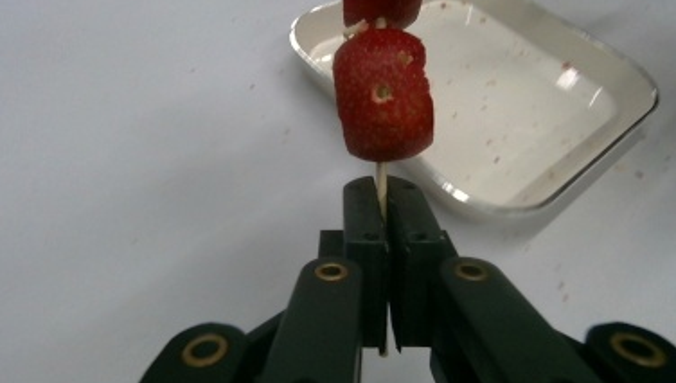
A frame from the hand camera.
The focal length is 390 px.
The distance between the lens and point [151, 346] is 0.123 metres.
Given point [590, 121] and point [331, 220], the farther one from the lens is point [590, 121].
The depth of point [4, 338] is 0.120 metres.
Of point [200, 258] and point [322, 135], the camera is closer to point [200, 258].
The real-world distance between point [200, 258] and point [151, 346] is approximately 0.032 metres.
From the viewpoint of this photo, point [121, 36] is 0.207 metres away.
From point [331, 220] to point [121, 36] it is 0.157 metres.
